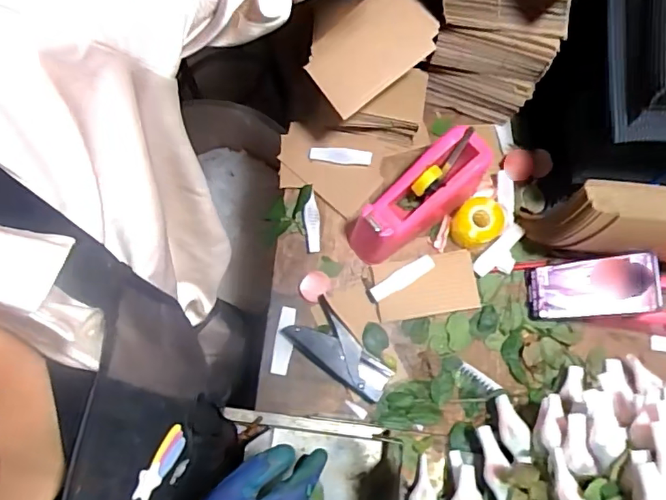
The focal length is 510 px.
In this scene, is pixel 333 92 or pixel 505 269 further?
pixel 505 269

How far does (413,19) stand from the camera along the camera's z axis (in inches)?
23.72

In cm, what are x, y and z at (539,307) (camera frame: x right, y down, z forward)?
(27.7, 7.7, 68.8)

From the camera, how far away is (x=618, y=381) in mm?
587

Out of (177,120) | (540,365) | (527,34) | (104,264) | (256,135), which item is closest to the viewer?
(104,264)

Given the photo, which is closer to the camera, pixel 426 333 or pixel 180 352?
pixel 180 352

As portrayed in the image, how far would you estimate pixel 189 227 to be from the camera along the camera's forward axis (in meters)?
0.414

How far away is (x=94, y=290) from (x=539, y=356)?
1.920 feet

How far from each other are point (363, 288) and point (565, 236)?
26.6 centimetres

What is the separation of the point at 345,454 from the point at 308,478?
0.540 ft

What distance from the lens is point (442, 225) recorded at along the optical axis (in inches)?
28.36

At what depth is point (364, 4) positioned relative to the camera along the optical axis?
0.625 m

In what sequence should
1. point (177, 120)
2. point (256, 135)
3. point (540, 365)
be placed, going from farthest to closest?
point (256, 135), point (540, 365), point (177, 120)

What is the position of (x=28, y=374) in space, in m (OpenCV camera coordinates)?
(-0.151, 0.062, 0.254)

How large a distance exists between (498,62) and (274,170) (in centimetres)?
84.5

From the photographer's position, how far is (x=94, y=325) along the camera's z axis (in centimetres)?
27.6

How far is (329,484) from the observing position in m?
0.638

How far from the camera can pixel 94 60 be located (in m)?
0.245

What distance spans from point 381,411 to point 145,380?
0.423m

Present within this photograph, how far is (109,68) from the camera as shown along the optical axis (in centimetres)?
25.8

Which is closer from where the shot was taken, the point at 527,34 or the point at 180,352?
the point at 180,352

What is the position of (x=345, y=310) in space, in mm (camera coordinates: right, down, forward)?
(17, 83, 704)

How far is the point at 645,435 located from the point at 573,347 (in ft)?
0.622
